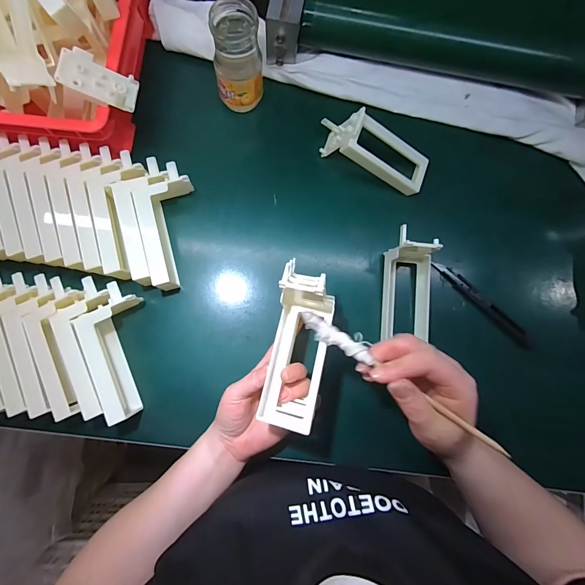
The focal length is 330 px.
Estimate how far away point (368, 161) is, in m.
0.412
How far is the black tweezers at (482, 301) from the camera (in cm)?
41.8
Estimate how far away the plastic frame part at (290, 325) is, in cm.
32.5
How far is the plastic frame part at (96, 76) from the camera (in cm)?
36.1
